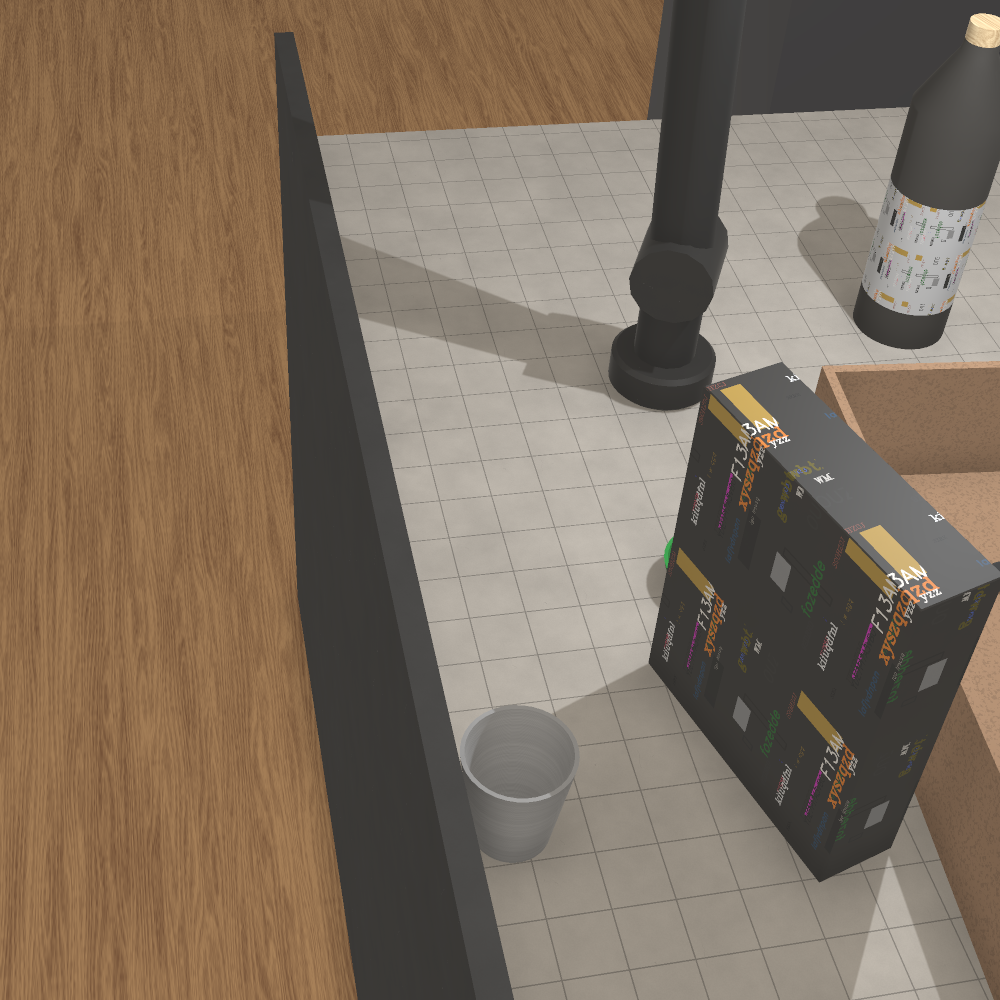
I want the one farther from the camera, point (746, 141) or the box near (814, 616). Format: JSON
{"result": "point (746, 141)"}
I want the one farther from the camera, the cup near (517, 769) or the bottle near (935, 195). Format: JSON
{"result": "bottle"}
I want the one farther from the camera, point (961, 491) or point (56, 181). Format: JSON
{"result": "point (56, 181)"}
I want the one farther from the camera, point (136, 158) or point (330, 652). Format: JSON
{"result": "point (136, 158)"}
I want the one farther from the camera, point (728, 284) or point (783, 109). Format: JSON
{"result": "point (783, 109)"}
